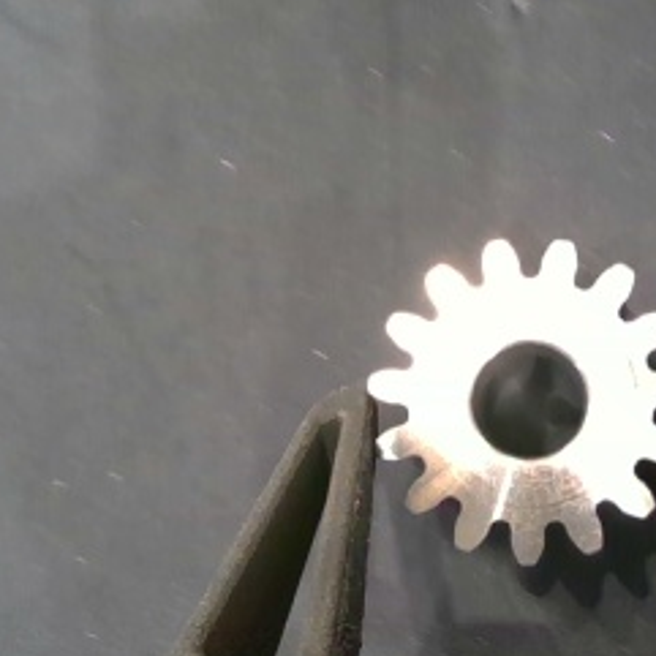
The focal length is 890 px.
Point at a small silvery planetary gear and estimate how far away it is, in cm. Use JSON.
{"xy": [526, 344], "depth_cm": 11.8}
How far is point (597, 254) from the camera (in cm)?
13.9
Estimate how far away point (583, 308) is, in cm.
11.6
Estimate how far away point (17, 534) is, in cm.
15.1
